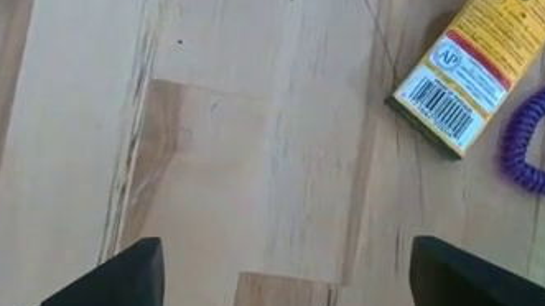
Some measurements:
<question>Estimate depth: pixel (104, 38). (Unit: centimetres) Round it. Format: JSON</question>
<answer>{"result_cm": 19}</answer>
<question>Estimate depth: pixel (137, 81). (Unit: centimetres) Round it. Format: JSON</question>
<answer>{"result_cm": 19}</answer>
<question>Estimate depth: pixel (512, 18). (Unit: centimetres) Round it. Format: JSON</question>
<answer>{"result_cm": 21}</answer>
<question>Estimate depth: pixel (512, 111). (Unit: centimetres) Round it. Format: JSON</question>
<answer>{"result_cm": 23}</answer>
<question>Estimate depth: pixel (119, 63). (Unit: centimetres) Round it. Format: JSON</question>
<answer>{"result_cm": 19}</answer>
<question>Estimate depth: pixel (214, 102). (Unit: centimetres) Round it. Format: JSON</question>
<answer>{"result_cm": 20}</answer>
